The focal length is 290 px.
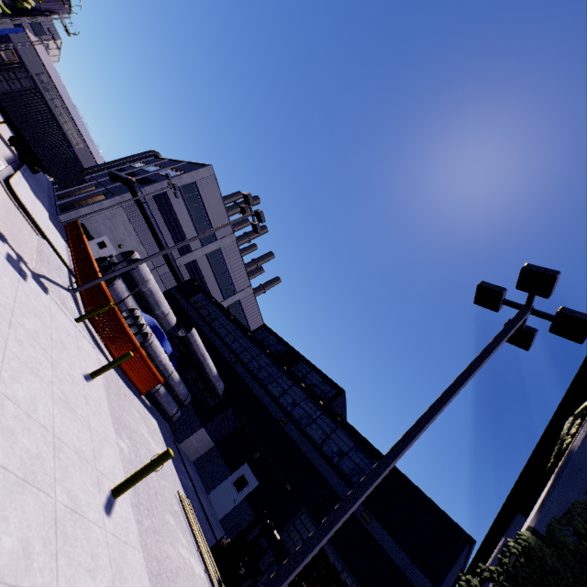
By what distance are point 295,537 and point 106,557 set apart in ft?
34.3

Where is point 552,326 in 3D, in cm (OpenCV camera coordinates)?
(628, 79, 711)

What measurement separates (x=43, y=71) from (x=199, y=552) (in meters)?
78.5

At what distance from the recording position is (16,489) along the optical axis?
3.50 m

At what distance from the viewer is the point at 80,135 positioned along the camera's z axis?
196 feet

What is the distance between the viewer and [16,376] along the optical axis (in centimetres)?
491

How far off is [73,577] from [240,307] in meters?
38.2

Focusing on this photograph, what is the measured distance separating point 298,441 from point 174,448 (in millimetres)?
6432

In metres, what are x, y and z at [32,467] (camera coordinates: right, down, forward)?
(-3.55, 2.36, 3.99)

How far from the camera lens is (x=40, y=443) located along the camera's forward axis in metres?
4.47

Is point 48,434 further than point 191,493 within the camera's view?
No

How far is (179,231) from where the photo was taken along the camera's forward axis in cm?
3250

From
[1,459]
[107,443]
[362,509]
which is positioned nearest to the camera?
[1,459]

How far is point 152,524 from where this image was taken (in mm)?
7102

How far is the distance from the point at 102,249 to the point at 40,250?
18.0 m

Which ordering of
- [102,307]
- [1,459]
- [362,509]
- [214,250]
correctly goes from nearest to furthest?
[1,459] → [102,307] → [362,509] → [214,250]

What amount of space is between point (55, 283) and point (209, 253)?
24.6 m

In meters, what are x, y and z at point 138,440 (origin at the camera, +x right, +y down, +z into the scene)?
(-5.28, 5.03, 10.02)

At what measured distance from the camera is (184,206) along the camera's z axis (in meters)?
31.9

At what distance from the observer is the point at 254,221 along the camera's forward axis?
1773cm

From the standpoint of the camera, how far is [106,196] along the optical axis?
30.5 m

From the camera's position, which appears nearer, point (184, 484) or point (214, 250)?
point (184, 484)
